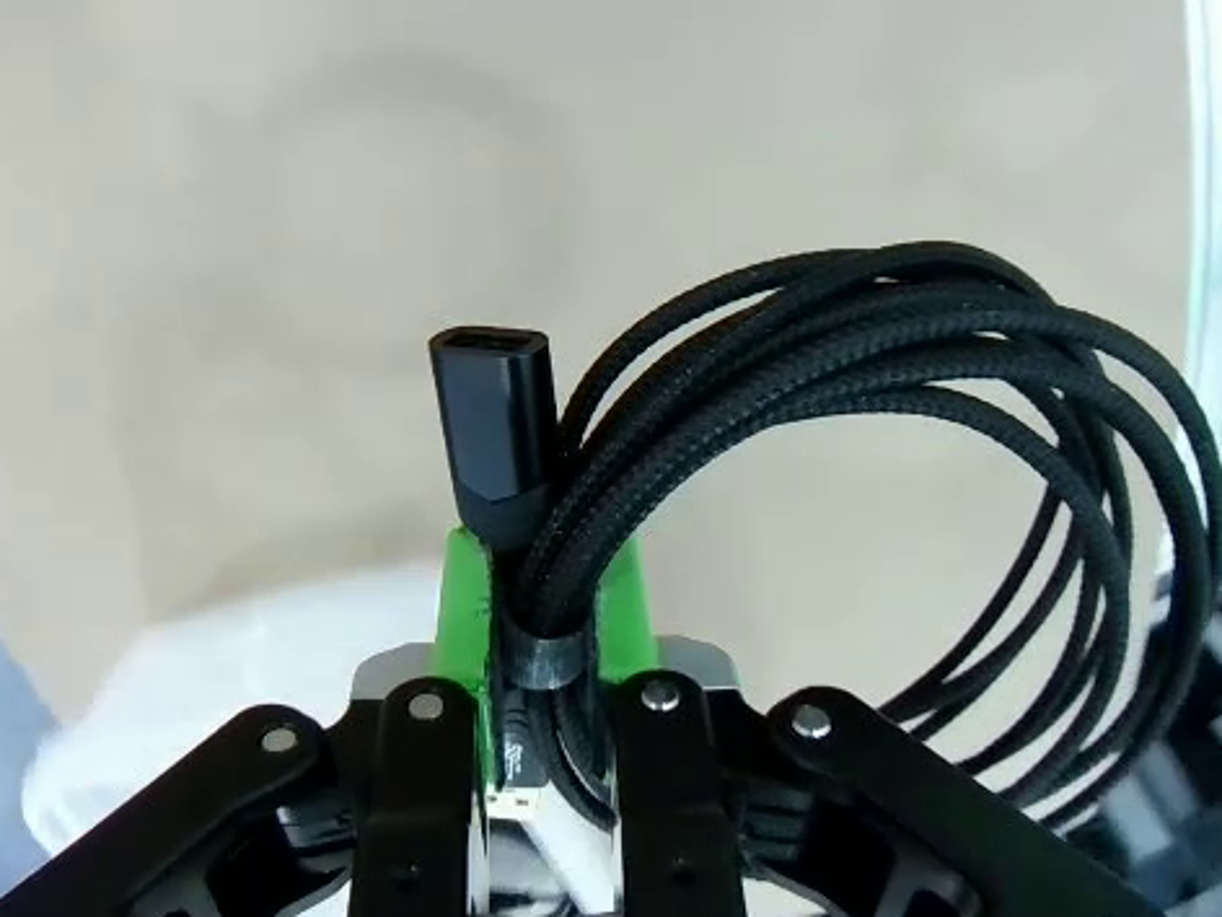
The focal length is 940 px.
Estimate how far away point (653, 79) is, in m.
0.312
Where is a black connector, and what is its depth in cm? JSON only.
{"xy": [493, 376], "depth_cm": 12.5}
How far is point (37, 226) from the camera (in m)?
0.322
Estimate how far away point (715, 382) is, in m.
0.129
